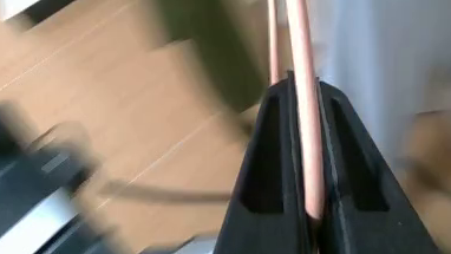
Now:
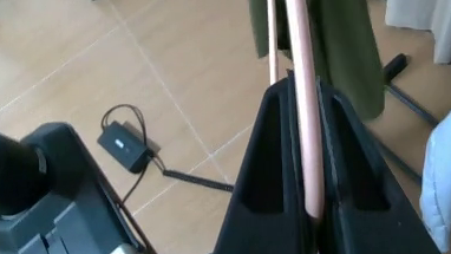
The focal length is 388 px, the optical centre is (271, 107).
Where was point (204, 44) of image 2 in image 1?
[145, 63]
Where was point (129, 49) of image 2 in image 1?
[70, 70]
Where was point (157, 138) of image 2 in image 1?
[98, 153]
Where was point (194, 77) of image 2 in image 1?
[134, 93]
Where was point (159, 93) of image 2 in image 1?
[100, 110]
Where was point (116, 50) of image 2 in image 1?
[56, 71]
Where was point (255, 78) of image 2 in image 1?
[193, 92]
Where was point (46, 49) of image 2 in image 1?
out of view
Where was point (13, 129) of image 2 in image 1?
out of view
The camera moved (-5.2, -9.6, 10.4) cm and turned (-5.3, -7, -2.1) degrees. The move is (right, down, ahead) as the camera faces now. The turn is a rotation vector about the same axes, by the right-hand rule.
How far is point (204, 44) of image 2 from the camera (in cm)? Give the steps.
Same point in image 1: (145, 63)
Lens distortion: small
With the camera's turn undone = (145, 63) rotated by (5.3, 7, 2.1) degrees = (196, 24)
Shift in y = 24 − 44 = -20 px
Pixels from centre = 24 − 107 = -83 px
Depth = (focal length × move down − pixels from centre × move ahead) / shift = (388 × (-9.6) − (-83) × 10.4) / (-20) = (-3724.8 − (-863.2)) / (-20) = -2861.6 / (-20) = 143.1 cm
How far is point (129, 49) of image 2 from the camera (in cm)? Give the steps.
Same point in image 1: (70, 70)
Lens distortion: small
With the camera's turn undone = (70, 70) rotated by (5.3, 7, 2.1) degrees = (127, 30)
Shift in y = 30 − 49 = -19 px
Pixels from centre = 30 − 107 = -77 px
Depth = (focal length × move down − pixels from centre × move ahead) / shift = (388 × (-9.6) − (-77) × 10.4) / (-19) = (-3724.8 − (-800.8)) / (-19) = -2924 / (-19) = 153.9 cm
